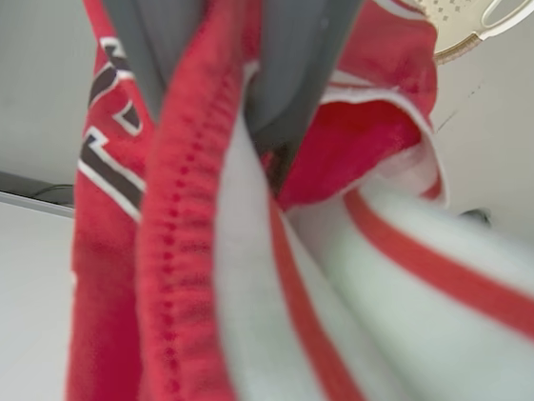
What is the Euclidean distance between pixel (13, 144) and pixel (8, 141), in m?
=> 0.009 m
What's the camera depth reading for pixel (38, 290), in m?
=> 0.620 m
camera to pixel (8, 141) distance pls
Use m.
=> 0.702 m
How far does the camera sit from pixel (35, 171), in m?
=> 0.748 m
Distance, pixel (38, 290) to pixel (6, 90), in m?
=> 0.288 m
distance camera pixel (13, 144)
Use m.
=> 0.705 m
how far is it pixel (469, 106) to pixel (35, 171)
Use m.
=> 0.683 m
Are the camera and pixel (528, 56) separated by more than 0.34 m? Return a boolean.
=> true
